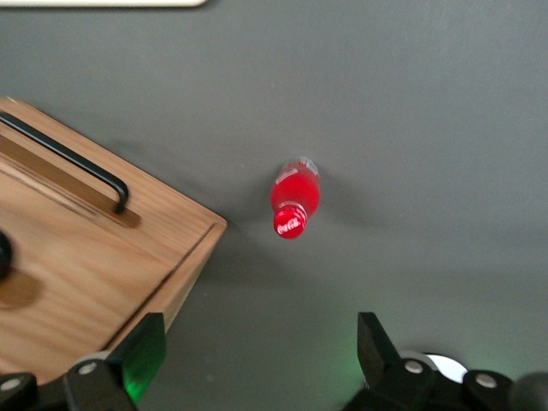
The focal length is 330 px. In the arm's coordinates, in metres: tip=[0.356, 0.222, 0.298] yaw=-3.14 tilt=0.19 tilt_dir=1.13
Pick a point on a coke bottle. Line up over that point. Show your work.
Coke bottle: at (294, 201)
Going straight down, the gripper lands at: (279, 223)
Gap right in the image ≈ 0.012 m
Gap up in the image ≈ 0.008 m
Image right, in the arm's axes = (cos(yaw), sin(yaw)) = (cos(-3.14), sin(-3.14)) = (-1.000, -0.002)
Image up, in the arm's axes = (-sin(yaw), cos(yaw)) = (0.002, -1.000)
Move = gap right * image right + gap up * image up = 0.012 * (-1.000, -0.002) + 0.008 * (0.002, -1.000) = (-0.012, -0.008) m
Target = tip + move = (0.356, 0.222) + (-0.012, -0.008) = (0.344, 0.214) m
Length of the move = sqrt((-0.012)^2 + (-0.008)^2) = 0.014 m
Lined up to begin with (within 0.02 m)? 0.014 < 0.02, so yes
